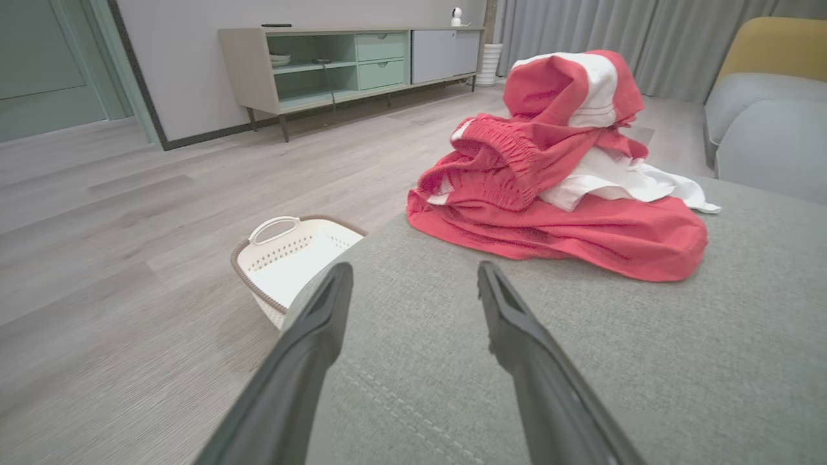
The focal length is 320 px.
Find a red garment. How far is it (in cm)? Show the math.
Position in the image: (478, 207)
Edge pixels: (551, 257), (584, 53)
Size in the image = √((584 - 551)² + (257 - 53)²) = 207 px
Actual size ≈ 16.4 cm
Distance from the camera = focal length × actual size / size in the image = 320 × 16.4 / 207 = 25.4 cm
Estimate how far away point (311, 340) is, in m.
0.076
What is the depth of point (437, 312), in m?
0.218
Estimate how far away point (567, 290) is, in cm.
22.0
